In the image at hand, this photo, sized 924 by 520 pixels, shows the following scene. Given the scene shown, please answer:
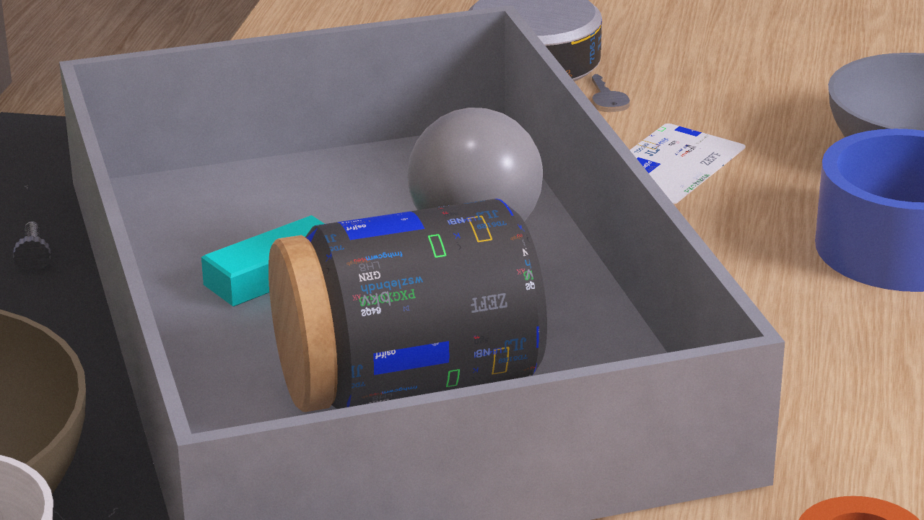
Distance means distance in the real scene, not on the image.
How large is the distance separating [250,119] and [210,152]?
0.030m

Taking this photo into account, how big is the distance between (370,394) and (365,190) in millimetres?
244

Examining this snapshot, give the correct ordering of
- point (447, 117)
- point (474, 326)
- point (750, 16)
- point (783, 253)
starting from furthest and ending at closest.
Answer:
point (750, 16) > point (783, 253) > point (447, 117) > point (474, 326)

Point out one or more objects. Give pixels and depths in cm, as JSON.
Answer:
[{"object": "jar", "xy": [407, 305], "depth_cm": 91.8}, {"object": "card", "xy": [683, 158], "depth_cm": 119.5}]

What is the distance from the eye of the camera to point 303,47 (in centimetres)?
116.4

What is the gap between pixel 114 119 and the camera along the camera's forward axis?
1152 millimetres

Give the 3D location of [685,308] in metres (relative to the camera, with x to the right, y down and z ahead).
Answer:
(0.105, 0.023, 0.973)

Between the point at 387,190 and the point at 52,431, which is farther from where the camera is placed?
the point at 387,190

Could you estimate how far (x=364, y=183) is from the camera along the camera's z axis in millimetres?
1161

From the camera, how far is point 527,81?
1167mm

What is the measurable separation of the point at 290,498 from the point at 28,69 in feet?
8.565

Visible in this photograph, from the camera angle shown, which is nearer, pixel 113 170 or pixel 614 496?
pixel 614 496

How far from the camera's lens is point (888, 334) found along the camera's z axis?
3.380 feet

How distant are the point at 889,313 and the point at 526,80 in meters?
0.252

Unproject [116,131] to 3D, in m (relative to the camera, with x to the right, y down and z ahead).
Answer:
(-0.193, -0.071, 1.156)

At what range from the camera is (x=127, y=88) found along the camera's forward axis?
1.145 m

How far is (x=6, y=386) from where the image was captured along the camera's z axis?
0.937 metres

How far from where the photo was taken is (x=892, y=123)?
122.0cm
